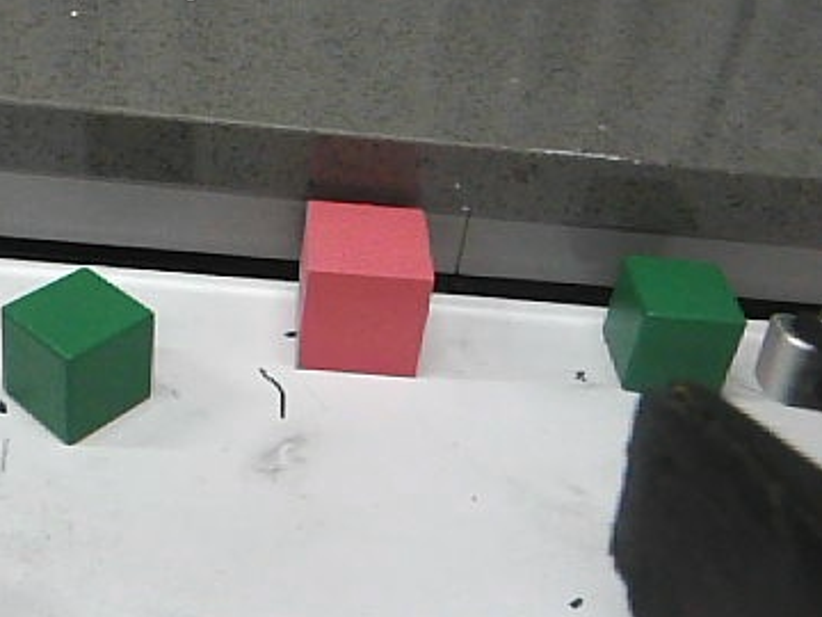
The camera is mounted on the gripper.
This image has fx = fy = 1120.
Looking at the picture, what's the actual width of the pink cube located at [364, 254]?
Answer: 59 millimeters.
